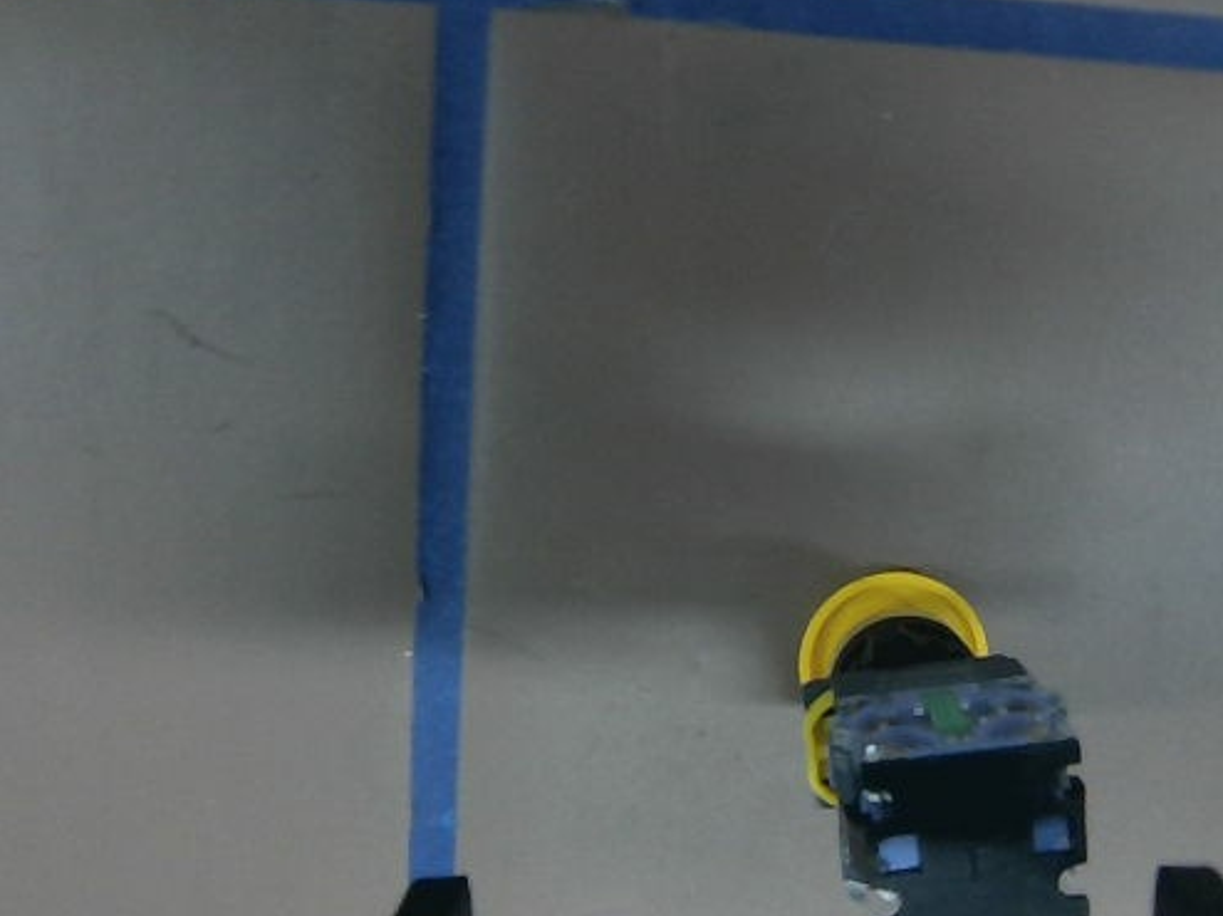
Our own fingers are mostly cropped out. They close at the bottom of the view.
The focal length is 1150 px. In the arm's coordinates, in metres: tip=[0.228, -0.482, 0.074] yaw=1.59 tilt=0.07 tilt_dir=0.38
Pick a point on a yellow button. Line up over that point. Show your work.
Yellow button: at (944, 758)
Going straight down, the gripper lands at: (768, 687)
Gap right in the picture ≈ 0.021 m
Gap up in the picture ≈ 0.016 m, ignoring height (the point only appears below the landing spot because of the viewpoint)
Picture right, in the arm's axes = (cos(yaw), sin(yaw)) = (cos(1.59), sin(1.59)) = (-0.019, 1.000)
Picture up, in the arm's axes = (-sin(yaw), cos(yaw)) = (-1.000, -0.019)
Move = gap right × picture right + gap up × picture up = 0.021 × (-0.019, 1.000) + 0.016 × (-1.000, -0.019) = (-0.016, 0.021) m
New position = tip + move = (0.228, -0.482) + (-0.016, 0.021) = (0.212, -0.461) m
Length of the move = √((-0.016)² + 0.021²) = 0.026 m
Lined up to begin with (within 0.02 m)? 0.026 ≥ 0.02, so no
